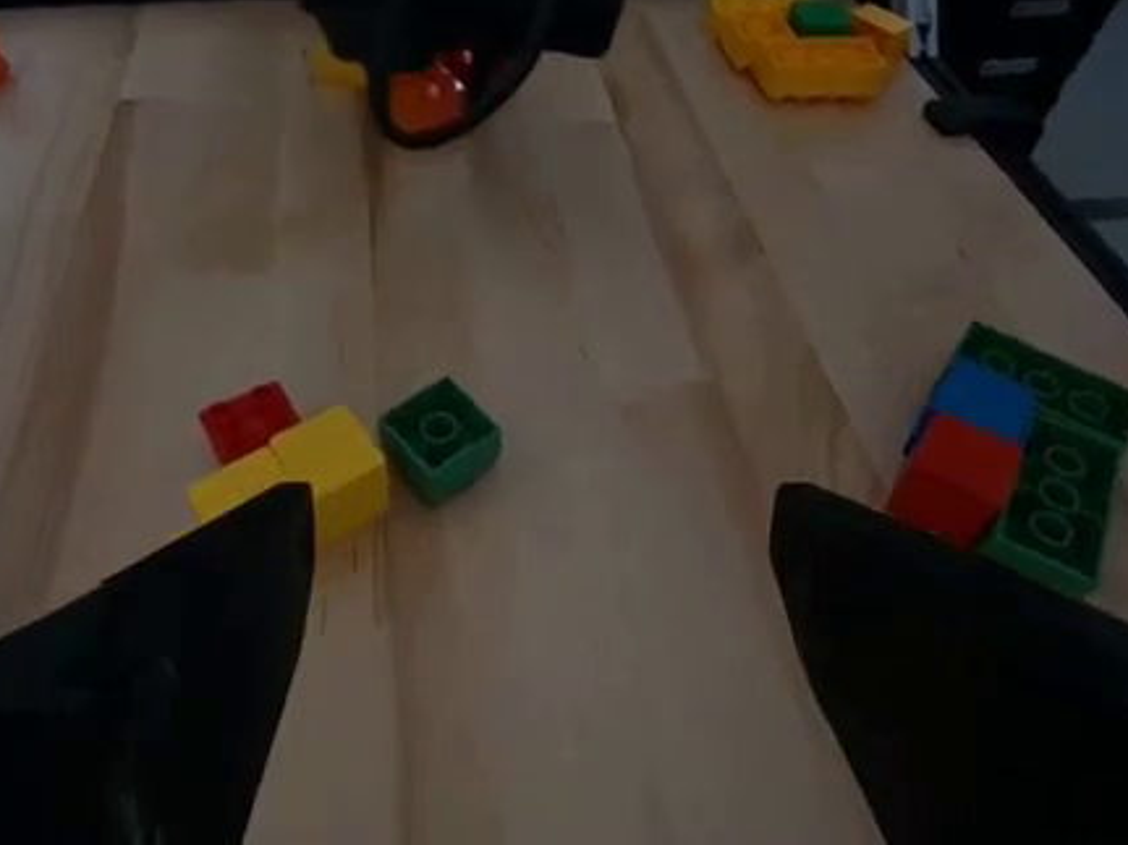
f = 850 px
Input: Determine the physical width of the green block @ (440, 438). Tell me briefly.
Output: roughly 1.4 inches
